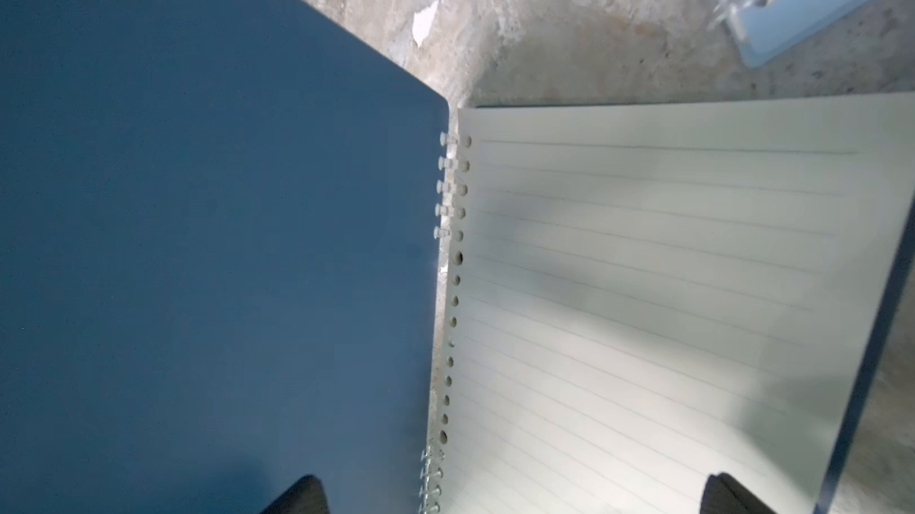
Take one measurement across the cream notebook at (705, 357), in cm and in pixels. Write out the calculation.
Physical span ≈ 15.3 cm
Edge pixels: (442, 347), (861, 363)
Span in pixels = √((861 − 442)² + (363 − 347)²) = 419 px
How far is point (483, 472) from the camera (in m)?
0.181
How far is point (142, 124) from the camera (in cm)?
6.6
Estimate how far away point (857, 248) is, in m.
0.096
